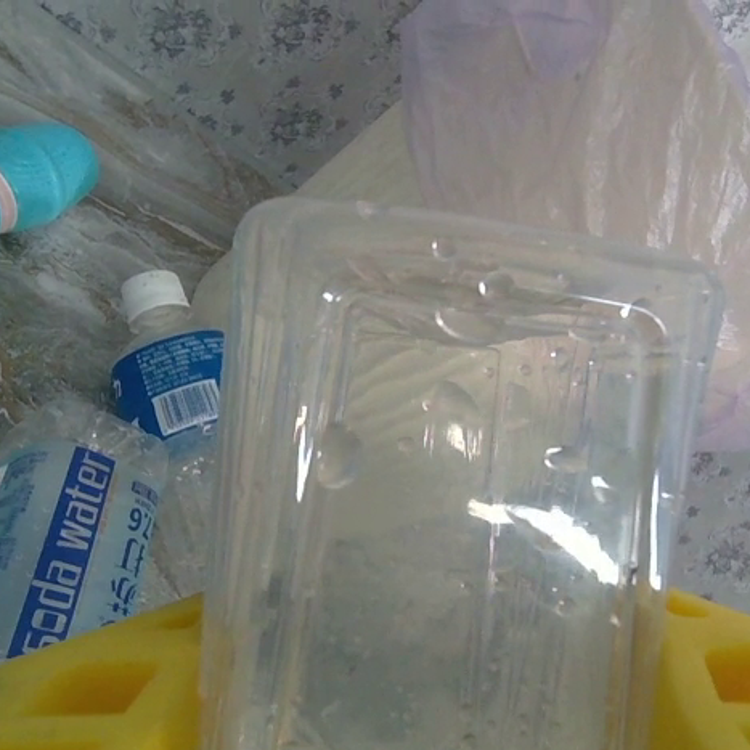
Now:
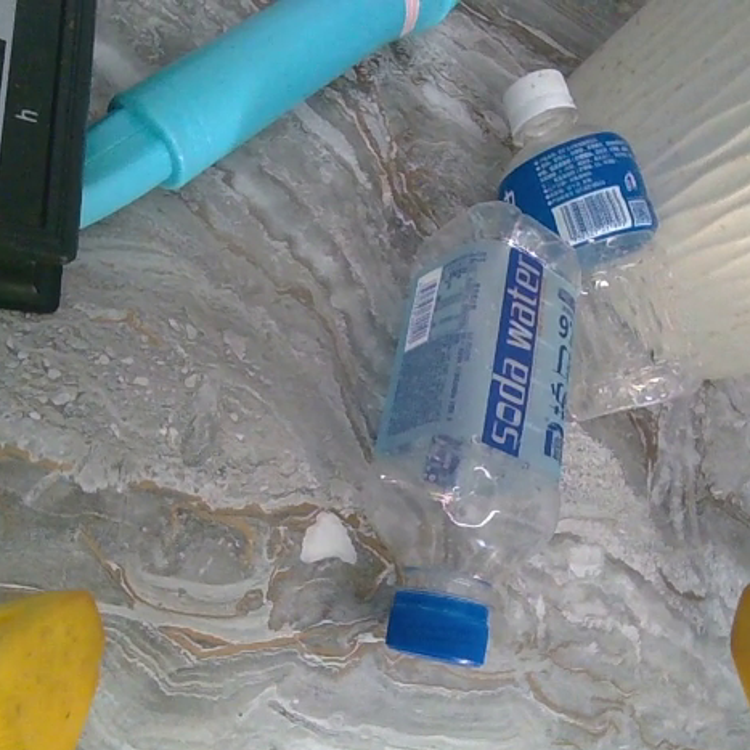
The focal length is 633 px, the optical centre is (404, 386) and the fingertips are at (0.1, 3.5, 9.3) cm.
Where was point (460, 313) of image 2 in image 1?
[8, 517]
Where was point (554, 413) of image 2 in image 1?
[113, 610]
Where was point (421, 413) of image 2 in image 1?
out of view
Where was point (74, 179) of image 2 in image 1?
out of view
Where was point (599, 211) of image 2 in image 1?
[195, 402]
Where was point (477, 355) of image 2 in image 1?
[17, 562]
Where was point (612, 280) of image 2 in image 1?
[209, 463]
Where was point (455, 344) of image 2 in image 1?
out of view
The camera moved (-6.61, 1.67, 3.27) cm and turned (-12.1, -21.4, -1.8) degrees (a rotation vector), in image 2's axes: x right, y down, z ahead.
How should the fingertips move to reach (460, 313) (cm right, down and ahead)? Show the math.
In image 1: (8, 517)
Lens distortion: small
Corrected for the turn = (8, 517) rotated by (12.1, 21.4, 1.8) degrees = (288, 364)
Shift in x = 288 − 460 = -172 px
Pixels from centre = 288 − 404 = -116 px
Depth = (focal length × move right − pixels from centre × move ahead) ÷ shift = (633 × (-6.61) − (-116) × 3.27) ÷ (-172) = (-4184.13 − (-379.32)) ÷ (-172) = -3804.81 ÷ (-172) = 22.1 cm
Right of the camera = (x − centre x) × depth ÷ focal length = (460 − 404) × 22.1 ÷ 633 = 2.0 cm
Down from the camera = (y − centre y) × depth ÷ focal length = (313 − 386) × 22.1 ÷ 633 = -2.5 cm
Offset = (right, down, depth) − fingertips = (2.0, -2.5, 22.1) − (0.1, 3.5, 9.3) = (1.9, -6.0, 12.8) cm
Would closing now pinch that exact spot? no
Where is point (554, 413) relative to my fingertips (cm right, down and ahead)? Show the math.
In image 1: (113, 610)
Lens distortion: small
Corrected for the turn = (113, 610) rotated by (12.1, 21.4, 1.8) degrees = (371, 449)
Shift in x = 371 − 554 = -183 px
Pixels from centre = 371 − 404 = -33 px
Depth = (focal length × move right − pixels from centre × move ahead) ÷ shift = (633 × (-6.61) − (-33) × 3.27) ÷ (-183) = (-4184.13 − (-107.91)) ÷ (-183) = -4076.22 ÷ (-183) = 22.3 cm
Right of the camera = (x − centre x) × depth ÷ focal length = (554 − 404) × 22.3 ÷ 633 = 5.3 cm
Down from the camera = (y − centre y) × depth ÷ focal length = (413 − 386) × 22.3 ÷ 633 = 1.0 cm
Offset = (right, down, depth) − fingertips = (5.3, 1.0, 22.3) − (0.1, 3.5, 9.3) = (5.2, -2.5, 13.0) cm
Would closing now pinch that exact spot? no
